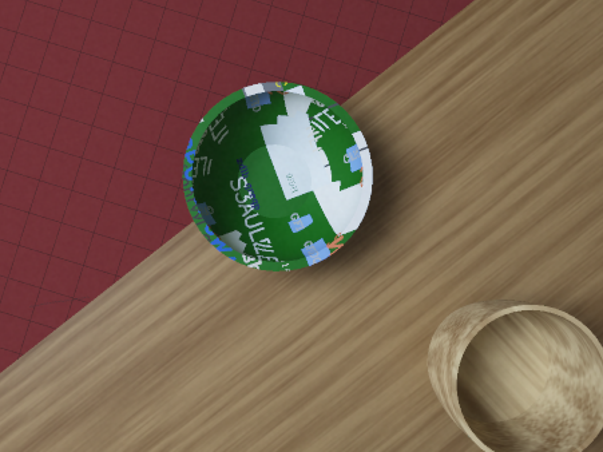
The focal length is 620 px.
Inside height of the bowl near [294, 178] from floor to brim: 0.032 m
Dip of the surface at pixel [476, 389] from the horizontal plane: 0 deg
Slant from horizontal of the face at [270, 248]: 55 deg
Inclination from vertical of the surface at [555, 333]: 5 deg
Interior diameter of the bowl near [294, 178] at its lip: 0.088 m
